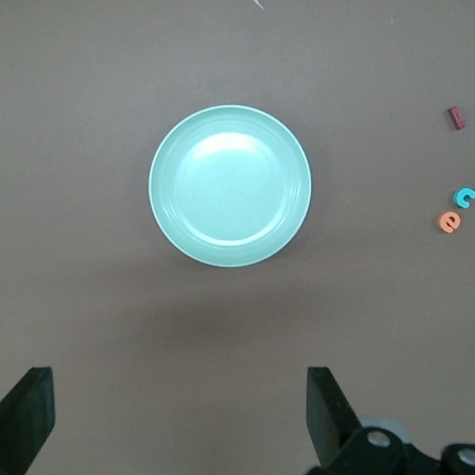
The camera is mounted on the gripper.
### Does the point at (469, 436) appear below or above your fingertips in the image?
In the image, the point at (469, 436) is below the fingertips.

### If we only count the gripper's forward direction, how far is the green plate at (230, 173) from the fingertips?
Around 38.2 centimetres to go.

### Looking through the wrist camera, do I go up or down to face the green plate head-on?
That's a move up.

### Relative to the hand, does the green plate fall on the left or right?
That's right.

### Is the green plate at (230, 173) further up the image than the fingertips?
Yes.

